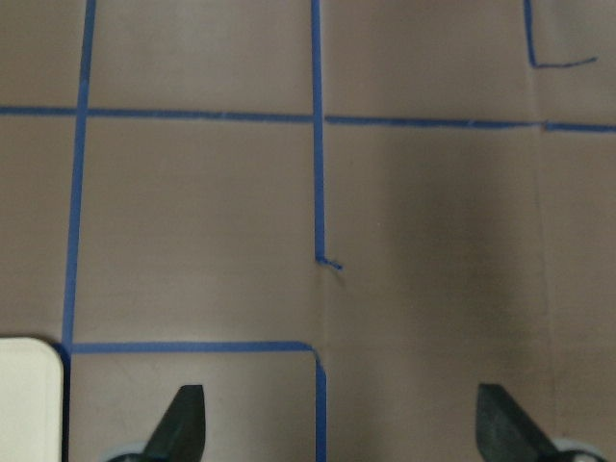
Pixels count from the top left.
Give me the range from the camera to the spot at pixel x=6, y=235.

approx. 17.3 in

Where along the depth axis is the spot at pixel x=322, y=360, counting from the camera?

approx. 17.5 in

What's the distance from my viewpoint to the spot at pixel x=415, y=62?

approx. 17.7 in

